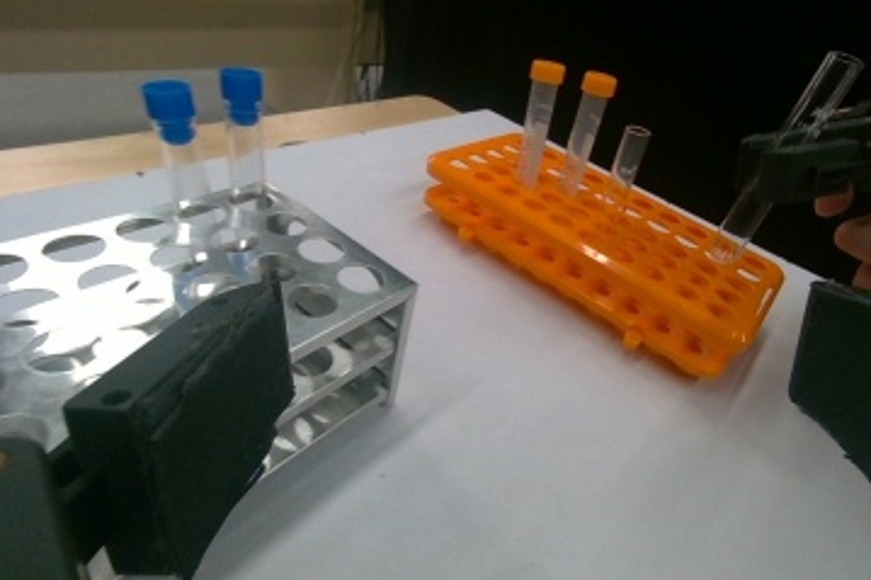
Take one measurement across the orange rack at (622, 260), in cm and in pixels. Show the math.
Real size: about 23.9 cm
Edges: (430, 161), (756, 333)
Size in the image = sqrt((756 - 430)^2 + (333 - 161)^2) = 369 px
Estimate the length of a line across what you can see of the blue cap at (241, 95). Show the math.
Real size: about 2.1 cm
Edges: (241, 69), (241, 124)
Size in the image = 124 - 69 = 55 px
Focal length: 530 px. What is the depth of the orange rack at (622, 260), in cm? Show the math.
Distance from the camera = focal length * real size / size in the image = 530 * 23.9 / 369 = 34.3 cm
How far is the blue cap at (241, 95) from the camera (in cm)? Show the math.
Distance from the camera = focal length * real size / size in the image = 530 * 2.1 / 55 = 20.2 cm
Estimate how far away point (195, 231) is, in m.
0.208
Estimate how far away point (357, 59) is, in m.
1.747
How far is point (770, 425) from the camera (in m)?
0.310
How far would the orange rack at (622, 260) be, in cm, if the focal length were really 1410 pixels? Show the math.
Distance from the camera = focal length * real size / size in the image = 1410 * 23.9 / 369 = 91.3 cm
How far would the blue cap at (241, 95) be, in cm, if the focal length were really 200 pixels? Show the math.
Distance from the camera = focal length * real size / size in the image = 200 * 2.1 / 55 = 7.6 cm
